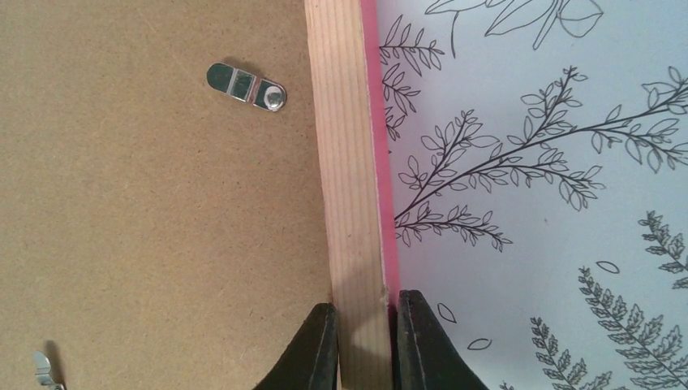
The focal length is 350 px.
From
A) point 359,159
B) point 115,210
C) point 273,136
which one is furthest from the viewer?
point 115,210

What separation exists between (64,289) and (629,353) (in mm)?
191

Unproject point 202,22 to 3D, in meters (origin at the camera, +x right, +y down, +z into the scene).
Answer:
(-0.047, -0.057, 0.112)

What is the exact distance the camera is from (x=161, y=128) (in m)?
0.12

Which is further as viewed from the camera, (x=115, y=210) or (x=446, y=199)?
(x=115, y=210)

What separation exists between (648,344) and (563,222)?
0.118 feet

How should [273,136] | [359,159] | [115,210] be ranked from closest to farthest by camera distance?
[359,159], [273,136], [115,210]

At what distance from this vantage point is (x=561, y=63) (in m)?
0.09

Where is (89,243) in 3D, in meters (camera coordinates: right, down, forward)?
(-0.100, 0.018, 0.135)

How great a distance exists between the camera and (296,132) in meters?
0.11

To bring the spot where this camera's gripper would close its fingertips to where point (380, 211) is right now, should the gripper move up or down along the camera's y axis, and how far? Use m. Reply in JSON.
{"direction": "up", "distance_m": 0.031}

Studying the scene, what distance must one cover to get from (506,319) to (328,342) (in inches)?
2.06

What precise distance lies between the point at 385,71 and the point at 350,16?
20 mm

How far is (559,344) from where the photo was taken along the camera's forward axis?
0.09 meters

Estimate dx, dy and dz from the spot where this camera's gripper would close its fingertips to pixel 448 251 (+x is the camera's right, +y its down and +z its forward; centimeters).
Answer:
(2.7, -1.9, 0.4)

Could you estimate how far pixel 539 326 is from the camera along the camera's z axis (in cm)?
9.3

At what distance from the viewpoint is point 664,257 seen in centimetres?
8.4

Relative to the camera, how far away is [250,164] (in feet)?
0.37

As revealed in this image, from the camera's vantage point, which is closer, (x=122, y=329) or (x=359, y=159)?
(x=359, y=159)

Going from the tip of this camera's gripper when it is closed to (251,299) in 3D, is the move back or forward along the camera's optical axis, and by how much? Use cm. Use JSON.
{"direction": "forward", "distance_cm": 2.1}

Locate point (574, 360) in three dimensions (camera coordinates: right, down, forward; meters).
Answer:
(0.061, 0.043, 0.091)

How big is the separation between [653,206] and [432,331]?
0.06 meters

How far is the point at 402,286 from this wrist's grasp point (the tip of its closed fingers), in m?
0.02

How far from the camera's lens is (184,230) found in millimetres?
123

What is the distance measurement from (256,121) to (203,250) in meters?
0.05

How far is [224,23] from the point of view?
0.11 m

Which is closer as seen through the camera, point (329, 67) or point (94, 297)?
point (329, 67)
